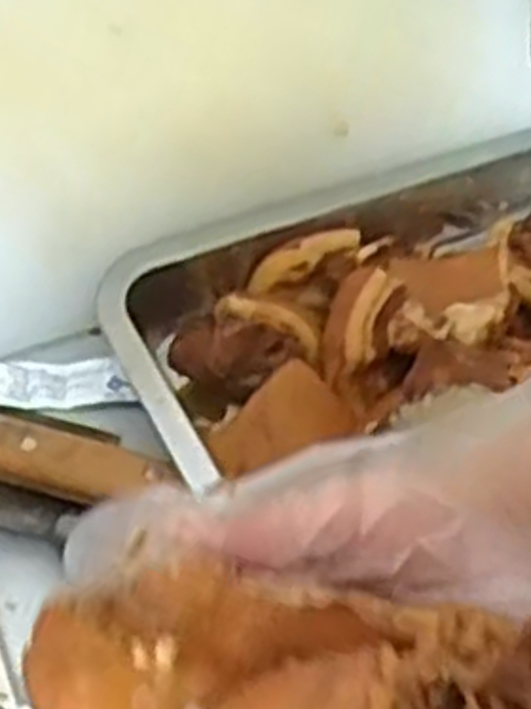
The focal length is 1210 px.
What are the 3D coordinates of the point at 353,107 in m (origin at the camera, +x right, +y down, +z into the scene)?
(0.048, -0.136, 0.661)

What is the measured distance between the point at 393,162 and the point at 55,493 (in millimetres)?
268

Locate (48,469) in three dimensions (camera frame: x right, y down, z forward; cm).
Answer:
(-10.0, 5.3, 56.2)

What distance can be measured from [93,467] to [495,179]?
0.300 meters

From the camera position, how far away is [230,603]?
310mm

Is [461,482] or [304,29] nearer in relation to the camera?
[461,482]

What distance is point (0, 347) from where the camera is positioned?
629mm

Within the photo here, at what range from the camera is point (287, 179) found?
657mm

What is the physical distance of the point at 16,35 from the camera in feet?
1.873

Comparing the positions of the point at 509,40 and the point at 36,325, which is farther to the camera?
the point at 509,40

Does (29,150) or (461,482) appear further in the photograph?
(29,150)

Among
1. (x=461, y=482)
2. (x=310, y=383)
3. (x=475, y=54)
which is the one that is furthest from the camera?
(x=475, y=54)

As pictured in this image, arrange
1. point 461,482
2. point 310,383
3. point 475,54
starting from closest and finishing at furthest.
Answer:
point 461,482, point 310,383, point 475,54

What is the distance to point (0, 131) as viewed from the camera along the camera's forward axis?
1.924 feet

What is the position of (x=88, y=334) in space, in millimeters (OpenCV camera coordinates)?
(-94, -11, 640)

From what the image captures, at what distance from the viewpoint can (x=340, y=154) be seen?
66.7 centimetres

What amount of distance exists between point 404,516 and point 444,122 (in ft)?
1.314

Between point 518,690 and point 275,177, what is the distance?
40.5cm

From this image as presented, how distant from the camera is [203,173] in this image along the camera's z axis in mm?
636

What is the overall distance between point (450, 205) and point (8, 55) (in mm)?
269

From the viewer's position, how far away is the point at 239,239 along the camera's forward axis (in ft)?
2.125

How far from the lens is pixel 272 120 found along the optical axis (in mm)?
646

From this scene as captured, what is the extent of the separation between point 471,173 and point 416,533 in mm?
404
